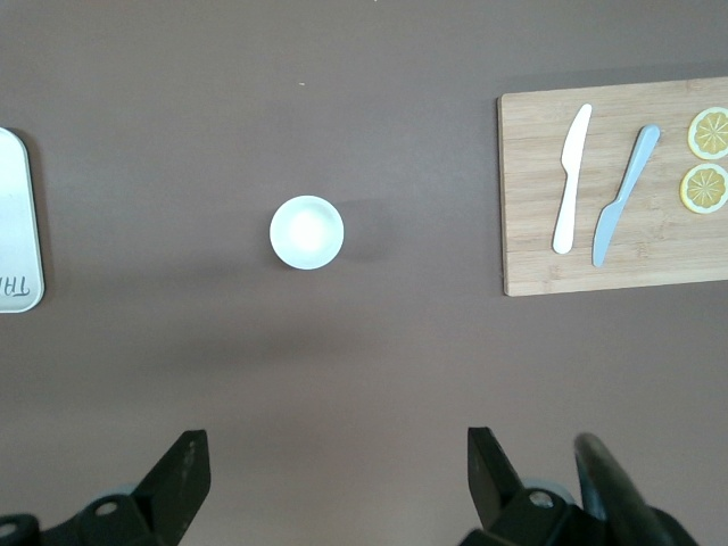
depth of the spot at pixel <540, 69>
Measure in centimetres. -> I'd say 51.0 centimetres.
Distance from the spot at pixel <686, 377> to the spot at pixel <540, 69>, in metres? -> Roughly 0.433 metres in a straight line.
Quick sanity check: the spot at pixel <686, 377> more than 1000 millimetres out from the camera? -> Nope
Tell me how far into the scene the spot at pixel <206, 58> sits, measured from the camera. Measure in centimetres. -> Maybe 50.4 centimetres.
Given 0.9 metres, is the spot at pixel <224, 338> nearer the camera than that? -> Yep
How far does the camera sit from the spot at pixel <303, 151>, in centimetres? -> That's 52.1 centimetres.
